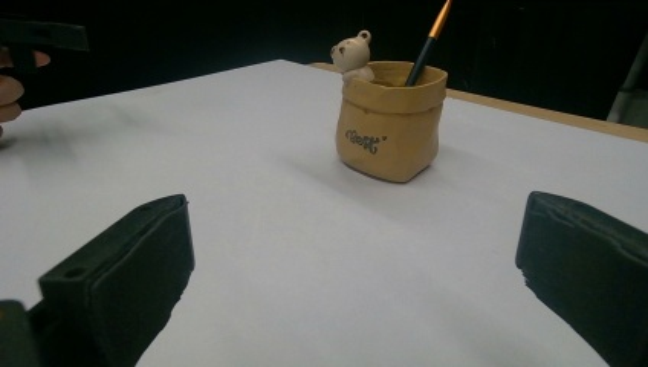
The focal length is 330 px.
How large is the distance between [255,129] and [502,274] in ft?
0.926

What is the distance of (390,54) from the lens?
5.262 feet

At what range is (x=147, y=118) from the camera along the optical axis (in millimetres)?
415

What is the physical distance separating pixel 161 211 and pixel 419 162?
0.215 metres

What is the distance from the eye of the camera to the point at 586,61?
64.28 inches

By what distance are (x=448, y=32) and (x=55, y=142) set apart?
1576mm

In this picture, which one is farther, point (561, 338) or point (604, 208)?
point (604, 208)

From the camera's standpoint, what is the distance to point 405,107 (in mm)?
227

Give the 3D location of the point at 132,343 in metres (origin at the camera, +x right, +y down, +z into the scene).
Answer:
(-0.036, 0.030, 0.063)

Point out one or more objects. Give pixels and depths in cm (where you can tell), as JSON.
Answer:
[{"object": "tan bag-shaped pot", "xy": [390, 124], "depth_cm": 23.7}, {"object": "orange band", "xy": [440, 20]}]

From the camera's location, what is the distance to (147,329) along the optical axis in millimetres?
68

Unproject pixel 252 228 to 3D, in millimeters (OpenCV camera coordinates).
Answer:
(-47, 30, 223)

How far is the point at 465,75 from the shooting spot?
1595mm

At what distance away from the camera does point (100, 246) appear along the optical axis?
63 mm

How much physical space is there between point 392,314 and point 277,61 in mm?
619

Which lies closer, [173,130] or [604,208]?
[604,208]

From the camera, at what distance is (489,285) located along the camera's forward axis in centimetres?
17.5
